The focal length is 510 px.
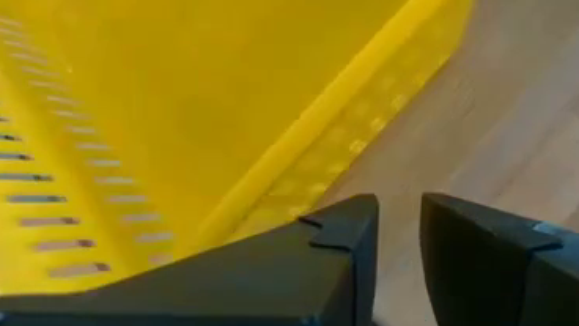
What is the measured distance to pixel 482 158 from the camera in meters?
0.262

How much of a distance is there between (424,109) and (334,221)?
0.210 meters

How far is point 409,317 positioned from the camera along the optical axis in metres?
0.259

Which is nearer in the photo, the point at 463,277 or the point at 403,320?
the point at 463,277

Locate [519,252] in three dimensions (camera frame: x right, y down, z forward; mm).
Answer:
(29, 11, 62)

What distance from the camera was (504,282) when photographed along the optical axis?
66 mm

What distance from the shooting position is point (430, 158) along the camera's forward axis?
27.4cm

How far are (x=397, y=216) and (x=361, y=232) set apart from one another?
0.202 meters

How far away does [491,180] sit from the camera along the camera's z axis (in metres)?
0.257

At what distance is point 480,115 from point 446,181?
0.134ft

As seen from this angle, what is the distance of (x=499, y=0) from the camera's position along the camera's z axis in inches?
10.75

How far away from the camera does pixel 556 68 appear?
0.829ft

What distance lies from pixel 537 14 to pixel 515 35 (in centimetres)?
1.6

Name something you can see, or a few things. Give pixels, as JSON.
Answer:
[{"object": "yellow basket", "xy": [184, 32]}]

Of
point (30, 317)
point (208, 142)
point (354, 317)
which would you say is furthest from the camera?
point (208, 142)

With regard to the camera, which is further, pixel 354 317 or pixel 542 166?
pixel 542 166

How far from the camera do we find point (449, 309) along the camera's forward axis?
0.085 meters

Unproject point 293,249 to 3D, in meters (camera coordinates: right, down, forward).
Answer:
(0.001, 0.011, 0.065)
